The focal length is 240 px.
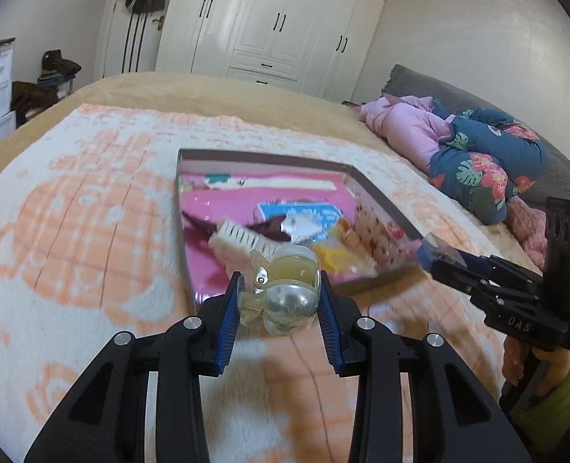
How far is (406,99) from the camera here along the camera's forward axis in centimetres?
138.9

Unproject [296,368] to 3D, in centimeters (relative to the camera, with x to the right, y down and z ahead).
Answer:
(0.9, 10.0, 15.3)

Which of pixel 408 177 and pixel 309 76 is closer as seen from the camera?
pixel 408 177

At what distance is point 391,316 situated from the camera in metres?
0.222

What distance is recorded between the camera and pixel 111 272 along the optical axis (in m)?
0.160

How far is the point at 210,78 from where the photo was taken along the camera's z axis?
1.194 meters

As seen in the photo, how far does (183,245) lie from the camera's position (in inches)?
7.02

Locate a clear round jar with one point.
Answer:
[284, 296]

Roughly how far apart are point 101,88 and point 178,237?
3.045 feet

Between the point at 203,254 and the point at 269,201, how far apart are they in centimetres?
12.8

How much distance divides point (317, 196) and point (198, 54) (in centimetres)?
246.9

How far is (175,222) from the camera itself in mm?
230

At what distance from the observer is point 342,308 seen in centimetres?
9.0

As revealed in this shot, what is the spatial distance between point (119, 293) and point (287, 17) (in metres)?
2.834

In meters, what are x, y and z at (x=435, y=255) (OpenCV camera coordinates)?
(0.124, 0.021, 0.168)

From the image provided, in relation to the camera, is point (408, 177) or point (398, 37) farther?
point (398, 37)

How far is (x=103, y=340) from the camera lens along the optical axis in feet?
0.380

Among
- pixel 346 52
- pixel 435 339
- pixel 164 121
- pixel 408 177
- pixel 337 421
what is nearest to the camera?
pixel 435 339
